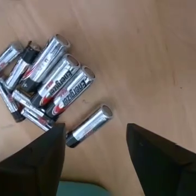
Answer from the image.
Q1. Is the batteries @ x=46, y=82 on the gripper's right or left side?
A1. left

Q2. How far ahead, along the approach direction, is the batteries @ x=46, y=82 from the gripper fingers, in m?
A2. 0.029

